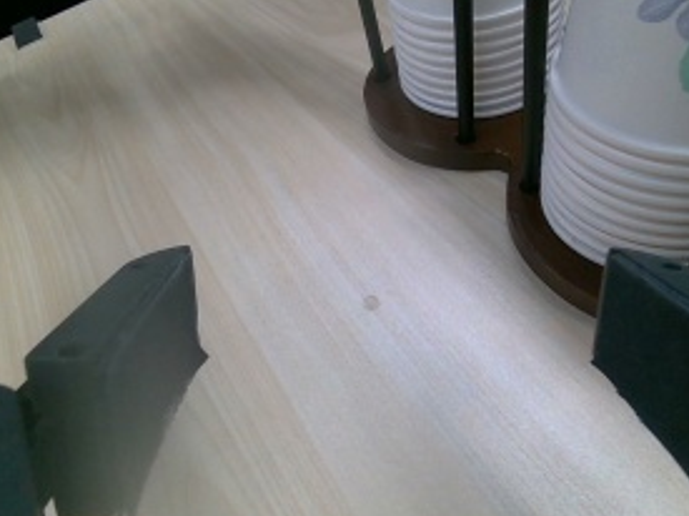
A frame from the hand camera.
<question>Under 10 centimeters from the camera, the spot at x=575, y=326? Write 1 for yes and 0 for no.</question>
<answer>0</answer>
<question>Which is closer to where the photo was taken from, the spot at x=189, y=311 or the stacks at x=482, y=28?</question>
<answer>The spot at x=189, y=311</answer>
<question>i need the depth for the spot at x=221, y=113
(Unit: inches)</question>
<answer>About 11.7 inches</answer>
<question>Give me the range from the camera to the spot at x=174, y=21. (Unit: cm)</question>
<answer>About 38.5 centimeters</answer>
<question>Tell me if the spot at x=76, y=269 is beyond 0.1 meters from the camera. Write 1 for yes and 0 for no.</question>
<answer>1</answer>
